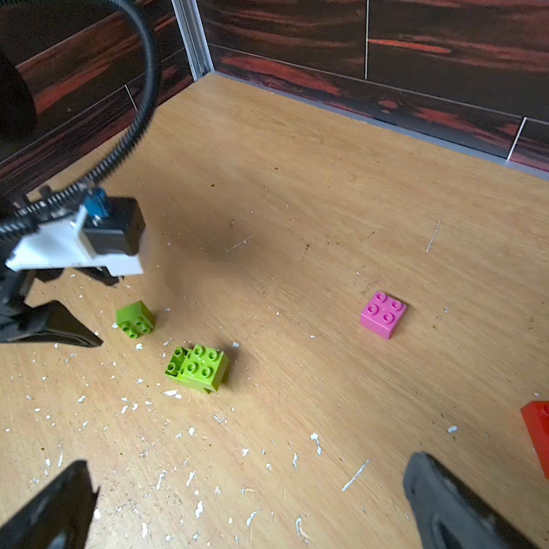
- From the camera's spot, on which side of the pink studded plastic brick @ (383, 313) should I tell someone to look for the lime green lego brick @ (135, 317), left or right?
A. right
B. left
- B. left
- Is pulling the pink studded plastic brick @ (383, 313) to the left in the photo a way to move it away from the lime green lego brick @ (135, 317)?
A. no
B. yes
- A. no
